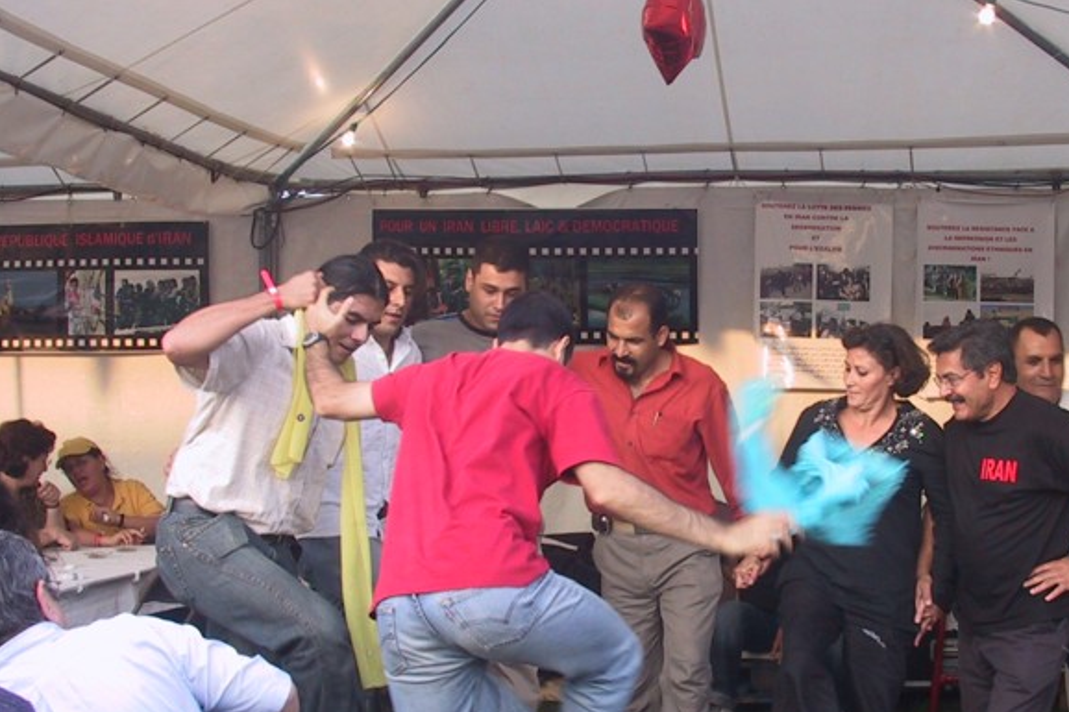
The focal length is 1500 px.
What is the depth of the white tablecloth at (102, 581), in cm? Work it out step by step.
Opposite edges: (50, 576), (155, 576)
Real span ≈ 31.6 cm
Apparent span = 155 - 50 = 105 px
Distance from the camera = focal length × real span / apparent span = 1500 × 31.6 / 105 = 451.4 cm
